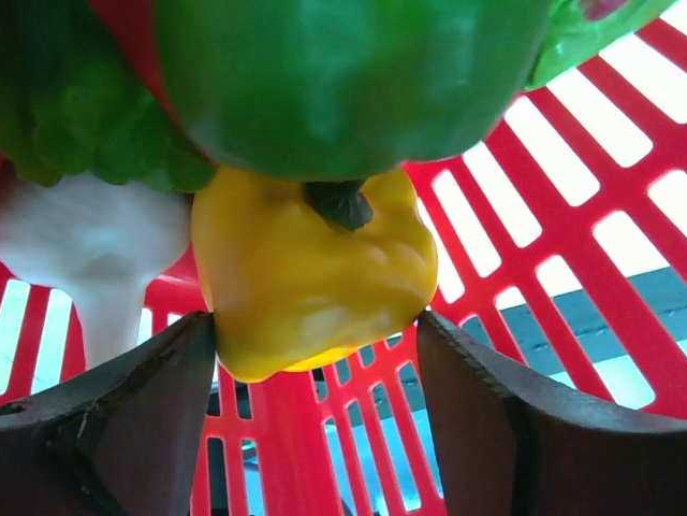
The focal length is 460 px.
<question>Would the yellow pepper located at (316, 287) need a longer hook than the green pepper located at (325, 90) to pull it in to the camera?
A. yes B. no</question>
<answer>A. yes</answer>
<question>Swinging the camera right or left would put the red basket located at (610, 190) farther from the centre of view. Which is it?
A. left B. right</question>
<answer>A. left</answer>
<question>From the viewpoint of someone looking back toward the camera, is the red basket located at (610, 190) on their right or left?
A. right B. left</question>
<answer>B. left</answer>
